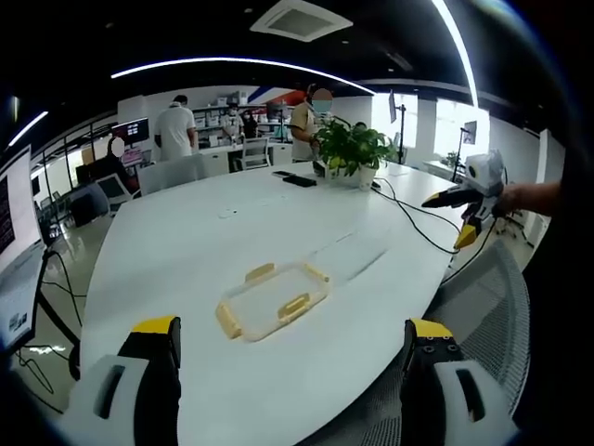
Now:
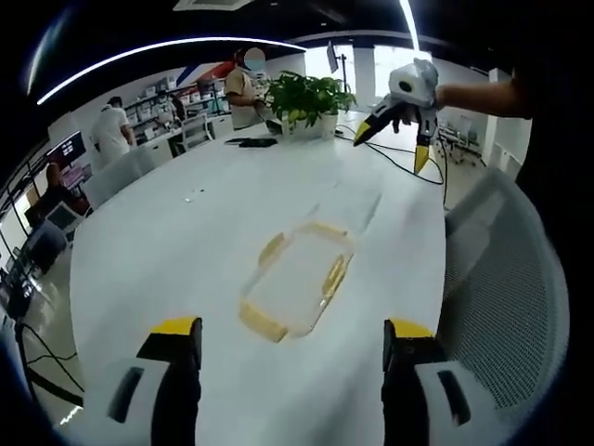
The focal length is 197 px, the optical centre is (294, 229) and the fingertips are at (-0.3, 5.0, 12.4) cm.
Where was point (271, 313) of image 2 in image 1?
[235, 317]
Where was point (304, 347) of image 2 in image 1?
[251, 350]
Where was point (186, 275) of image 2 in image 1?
[191, 273]
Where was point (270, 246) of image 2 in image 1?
[259, 271]
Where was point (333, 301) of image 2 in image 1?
[289, 326]
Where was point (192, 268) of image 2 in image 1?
[198, 269]
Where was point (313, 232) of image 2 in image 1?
[302, 271]
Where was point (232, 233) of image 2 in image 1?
[240, 252]
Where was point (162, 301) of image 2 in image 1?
[165, 287]
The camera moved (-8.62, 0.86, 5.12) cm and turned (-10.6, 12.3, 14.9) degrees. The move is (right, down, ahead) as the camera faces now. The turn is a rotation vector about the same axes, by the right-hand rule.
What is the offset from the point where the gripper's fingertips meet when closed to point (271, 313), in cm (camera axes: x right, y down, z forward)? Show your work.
Match in image 1: (235, 317)
Lens distortion: small
Without the rotation = (235, 317) rotated by (10.6, -12.3, -14.9) degrees = (213, 299)
Shift in x = 213 - 271 = -58 px
Pixels from centre = 213 - 294 = -81 px
Depth = (focal length · move right - pixels from centre · move ahead) / shift = (197 · (-8.62) - (-81) · 5.12) / (-58) = (-1698.14 - (-414.72)) / (-58) = -1283.42 / (-58) = 22.1 cm
Right of the camera ≈ -2.8 cm
Down from the camera ≈ 10.1 cm
From the fingertips = (right, down, depth) - fingertips = (-2.8, 10.1, 22.1) - (-0.3, 5.0, 12.4) = (-2.5, 5.1, 9.7) cm
Would the fingertips close on that exact spot? no
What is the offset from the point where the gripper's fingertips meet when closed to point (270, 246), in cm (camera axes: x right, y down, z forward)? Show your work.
Match in image 1: (259, 271)
Lens distortion: small
Without the rotation = (259, 271) rotated by (10.6, -12.3, -14.9) degrees = (223, 249)
Shift in x = 223 - 270 = -47 px
Pixels from centre = 223 - 294 = -71 px
Depth = (focal length · move right - pixels from centre · move ahead) / shift = (197 · (-8.62) - (-71) · 5.12) / (-47) = (-1698.14 - (-363.52)) / (-47) = -1334.62 / (-47) = 28.4 cm
Right of the camera = (x - centre x) · depth / focal length = (270 - 294) · 28.4 / 197 = -3.5 cm
Down from the camera = (y - centre y) · depth / focal length = (246 - 229) · 28.4 / 197 = 2.5 cm
From the fingertips = (right, down, depth) - fingertips = (-3.5, 2.5, 28.4) - (-0.3, 5.0, 12.4) = (-3.2, -2.5, 16.0) cm
Would the fingertips close on that exact spot? no
